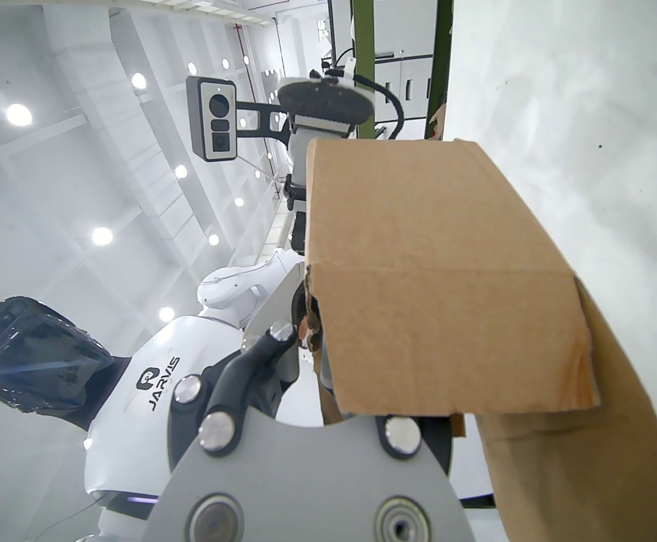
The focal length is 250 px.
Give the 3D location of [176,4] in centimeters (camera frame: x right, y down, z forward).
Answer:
(-255.6, -448.8, 350.9)

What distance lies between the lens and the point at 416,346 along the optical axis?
64 millimetres

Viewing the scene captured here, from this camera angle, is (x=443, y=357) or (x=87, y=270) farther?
(x=87, y=270)

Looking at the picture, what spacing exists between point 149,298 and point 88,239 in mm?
1313

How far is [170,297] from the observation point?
4.378 meters

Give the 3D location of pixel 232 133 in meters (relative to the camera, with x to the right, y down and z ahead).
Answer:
(-0.090, -0.128, 0.219)

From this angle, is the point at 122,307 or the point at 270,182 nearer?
the point at 122,307

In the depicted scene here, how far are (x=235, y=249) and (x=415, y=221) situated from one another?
236.56 inches

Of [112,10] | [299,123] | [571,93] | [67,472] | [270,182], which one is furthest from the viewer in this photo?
[270,182]

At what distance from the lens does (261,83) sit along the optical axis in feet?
20.049

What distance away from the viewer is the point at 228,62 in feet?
17.219

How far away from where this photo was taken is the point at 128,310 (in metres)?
3.791

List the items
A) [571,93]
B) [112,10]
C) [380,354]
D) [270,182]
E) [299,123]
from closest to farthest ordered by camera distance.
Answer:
[380,354] < [299,123] < [571,93] < [112,10] < [270,182]

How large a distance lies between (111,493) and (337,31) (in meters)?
2.010

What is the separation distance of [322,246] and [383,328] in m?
0.029

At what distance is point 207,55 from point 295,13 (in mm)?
2138

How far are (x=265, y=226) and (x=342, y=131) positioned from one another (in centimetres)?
674.8

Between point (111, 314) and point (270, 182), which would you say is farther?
point (270, 182)

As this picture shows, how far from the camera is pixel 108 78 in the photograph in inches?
121.24

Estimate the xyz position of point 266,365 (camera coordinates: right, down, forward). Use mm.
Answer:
(-20, 29, 76)

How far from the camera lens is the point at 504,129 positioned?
0.321 metres

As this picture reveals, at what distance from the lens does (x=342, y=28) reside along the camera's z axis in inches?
51.55

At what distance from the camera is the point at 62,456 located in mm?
2552
